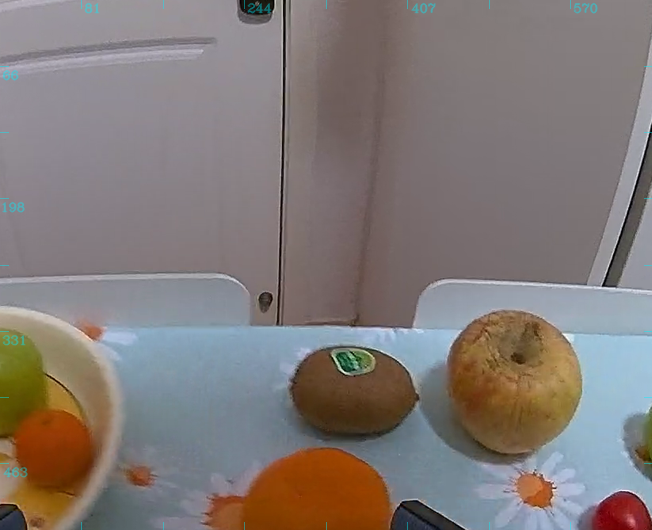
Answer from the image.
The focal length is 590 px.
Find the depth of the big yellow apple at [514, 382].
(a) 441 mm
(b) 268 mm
(b)
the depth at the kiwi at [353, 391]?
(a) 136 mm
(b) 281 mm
(b)
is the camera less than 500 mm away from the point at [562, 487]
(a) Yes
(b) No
(a)
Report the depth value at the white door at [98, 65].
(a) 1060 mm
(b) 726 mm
(a)
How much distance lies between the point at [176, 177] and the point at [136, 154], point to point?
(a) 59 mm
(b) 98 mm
(b)
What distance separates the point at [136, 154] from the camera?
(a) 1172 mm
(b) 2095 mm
(a)
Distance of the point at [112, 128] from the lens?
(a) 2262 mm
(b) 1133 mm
(b)
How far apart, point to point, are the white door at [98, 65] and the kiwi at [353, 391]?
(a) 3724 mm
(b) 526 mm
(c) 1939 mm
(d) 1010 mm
(d)
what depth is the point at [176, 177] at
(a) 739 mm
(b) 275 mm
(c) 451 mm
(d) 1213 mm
(d)
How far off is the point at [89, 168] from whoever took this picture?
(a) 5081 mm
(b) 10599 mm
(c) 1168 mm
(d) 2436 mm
(c)
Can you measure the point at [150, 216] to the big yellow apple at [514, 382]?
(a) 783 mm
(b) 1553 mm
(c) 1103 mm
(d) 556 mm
(c)
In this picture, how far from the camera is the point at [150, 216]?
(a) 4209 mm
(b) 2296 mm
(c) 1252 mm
(c)
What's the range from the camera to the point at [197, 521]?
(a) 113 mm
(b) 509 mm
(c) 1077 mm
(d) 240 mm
(d)
